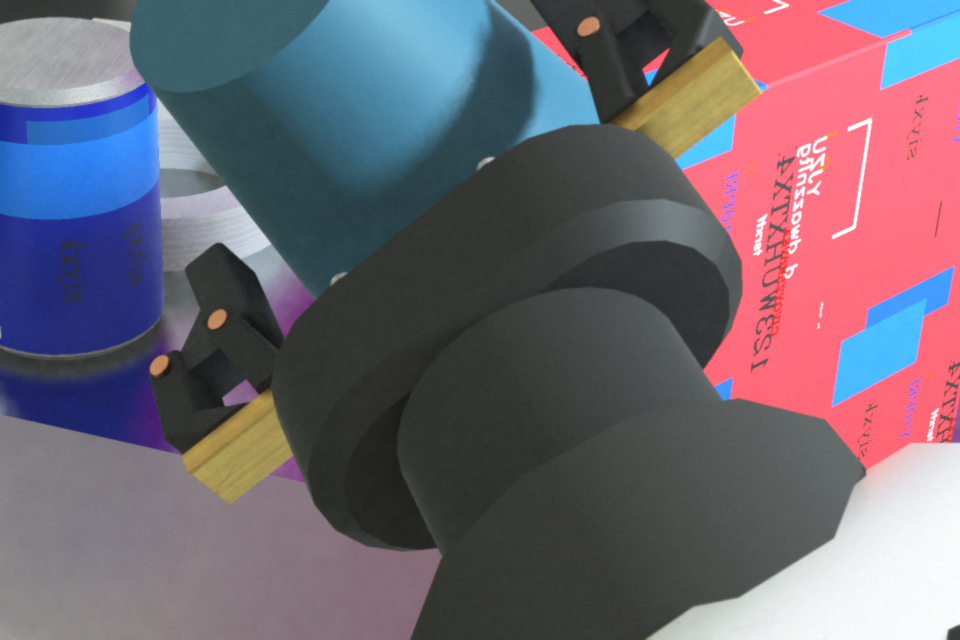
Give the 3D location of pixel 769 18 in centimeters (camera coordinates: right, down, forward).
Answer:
(7.4, -7.7, 54.0)

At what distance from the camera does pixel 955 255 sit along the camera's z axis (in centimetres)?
60.1

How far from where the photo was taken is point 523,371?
0.338 meters

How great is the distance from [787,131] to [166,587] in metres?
0.267

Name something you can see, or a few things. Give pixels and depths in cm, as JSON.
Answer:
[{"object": "can", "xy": [76, 191], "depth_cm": 74.8}]

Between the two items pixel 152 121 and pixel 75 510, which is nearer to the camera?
pixel 75 510

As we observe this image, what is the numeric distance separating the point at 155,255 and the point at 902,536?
0.540 m

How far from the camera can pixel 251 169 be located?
0.410m

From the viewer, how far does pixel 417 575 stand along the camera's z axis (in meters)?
0.680

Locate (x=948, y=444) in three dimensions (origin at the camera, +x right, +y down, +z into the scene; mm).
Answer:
(70, 19, 315)

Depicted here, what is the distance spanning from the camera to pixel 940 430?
0.638 meters

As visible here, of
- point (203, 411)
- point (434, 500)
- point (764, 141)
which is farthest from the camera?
point (764, 141)

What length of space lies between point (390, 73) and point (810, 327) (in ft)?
0.655

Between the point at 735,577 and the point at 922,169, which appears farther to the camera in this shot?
the point at 922,169

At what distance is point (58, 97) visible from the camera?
2.398 feet

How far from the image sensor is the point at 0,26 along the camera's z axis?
777 mm

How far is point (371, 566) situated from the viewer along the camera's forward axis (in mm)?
683

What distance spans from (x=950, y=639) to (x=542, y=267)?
0.114 m
